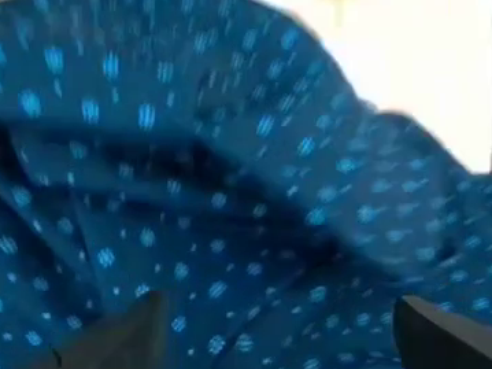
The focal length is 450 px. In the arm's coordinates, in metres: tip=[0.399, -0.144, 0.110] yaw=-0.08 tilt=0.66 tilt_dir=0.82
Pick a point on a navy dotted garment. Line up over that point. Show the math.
Navy dotted garment: at (147, 150)
Going straight down, the gripper lands at: (221, 310)
Gap right in the picture ~ -0.027 m
Gap up in the picture ~ 0.048 m
Picture right, in the arm's axes = (cos(yaw), sin(yaw)) = (cos(-0.08), sin(-0.08)) = (0.997, -0.080)
Picture up, in the arm's axes = (-sin(yaw), cos(yaw)) = (0.080, 0.997)
Move = gap right * picture right + gap up * picture up = -0.027 * (0.997, -0.080) + 0.048 * (0.080, 0.997) = (-0.023, 0.050) m
Target = tip + move = (0.399, -0.144) + (-0.023, 0.050) = (0.376, -0.094) m
Length of the move = sqrt((-0.023)**2 + 0.050**2) = 0.055 m
Already lined up (within 0.02 m)? 0.055 >= 0.02, so no
